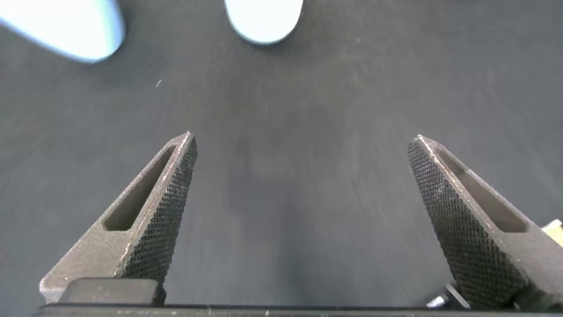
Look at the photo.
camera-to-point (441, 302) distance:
22.9 centimeters
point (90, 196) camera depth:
23.5 centimeters
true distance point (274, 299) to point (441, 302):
13.6 centimeters
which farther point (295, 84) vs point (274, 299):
point (295, 84)
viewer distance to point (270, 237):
23.4 centimeters
